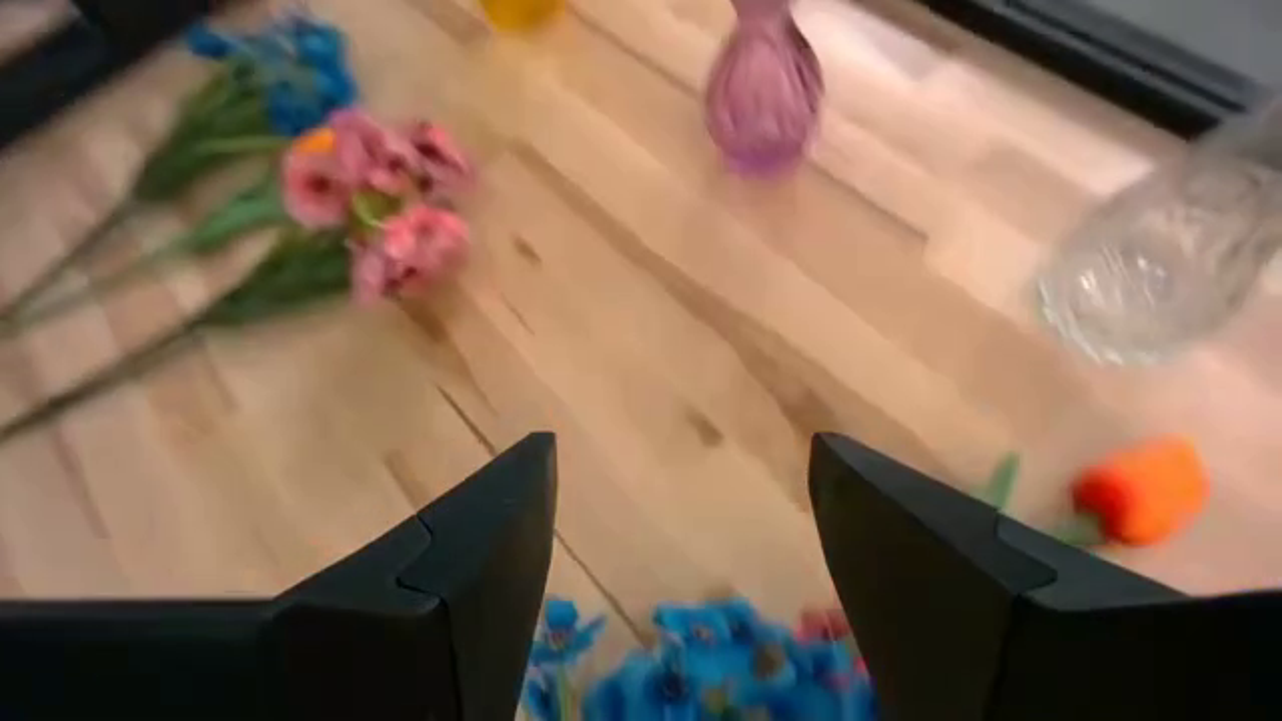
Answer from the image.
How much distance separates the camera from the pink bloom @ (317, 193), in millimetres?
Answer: 314
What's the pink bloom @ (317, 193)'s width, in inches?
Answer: 1.2
